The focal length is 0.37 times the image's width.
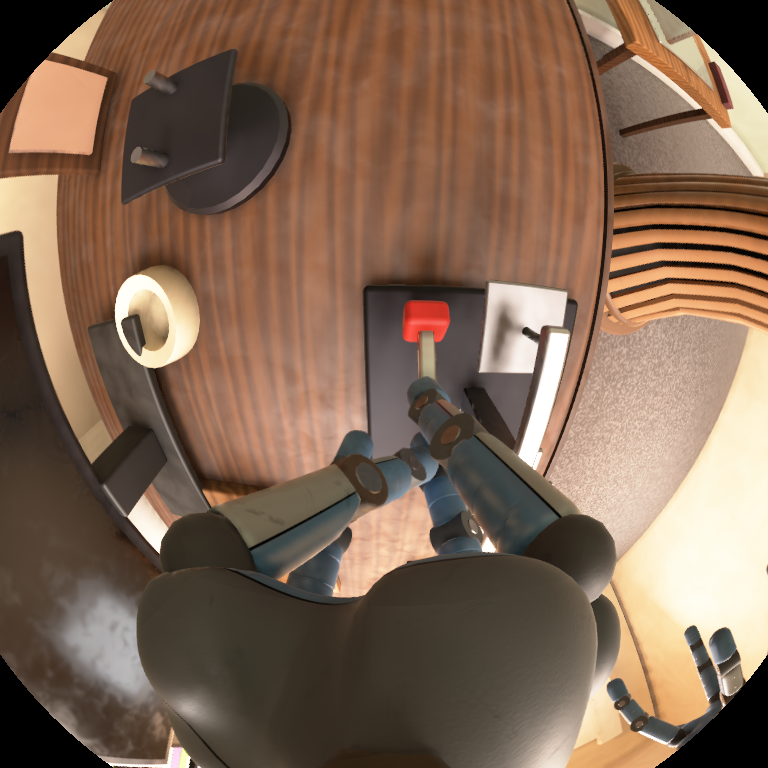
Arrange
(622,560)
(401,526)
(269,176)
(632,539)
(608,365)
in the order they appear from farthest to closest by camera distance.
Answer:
(622,560), (632,539), (608,365), (401,526), (269,176)

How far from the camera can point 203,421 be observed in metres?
0.323

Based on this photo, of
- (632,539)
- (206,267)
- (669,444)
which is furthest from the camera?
(632,539)

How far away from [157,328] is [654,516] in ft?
12.967

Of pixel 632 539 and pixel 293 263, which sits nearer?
pixel 293 263

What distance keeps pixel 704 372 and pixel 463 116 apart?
7.827ft

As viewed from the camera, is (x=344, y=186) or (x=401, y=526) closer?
(x=344, y=186)

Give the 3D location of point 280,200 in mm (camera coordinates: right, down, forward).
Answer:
(-95, -168, 209)

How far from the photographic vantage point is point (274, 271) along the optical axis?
24.1 centimetres

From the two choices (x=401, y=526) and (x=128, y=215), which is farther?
(x=401, y=526)

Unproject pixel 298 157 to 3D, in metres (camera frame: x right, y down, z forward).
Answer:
(-0.077, -0.205, 0.190)

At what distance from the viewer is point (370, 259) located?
237mm

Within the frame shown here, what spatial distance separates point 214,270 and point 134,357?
0.146m

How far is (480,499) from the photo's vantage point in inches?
2.71

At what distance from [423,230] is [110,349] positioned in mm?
392

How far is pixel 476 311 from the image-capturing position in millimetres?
242

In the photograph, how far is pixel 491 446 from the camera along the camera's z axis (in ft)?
0.271

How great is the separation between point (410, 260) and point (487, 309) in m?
0.110

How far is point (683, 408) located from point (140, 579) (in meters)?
2.654

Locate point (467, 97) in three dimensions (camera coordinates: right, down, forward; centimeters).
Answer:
(7.7, -26.5, 15.7)

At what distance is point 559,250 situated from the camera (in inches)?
8.80

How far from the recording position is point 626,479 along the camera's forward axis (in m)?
1.482

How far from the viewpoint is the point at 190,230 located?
0.215 meters
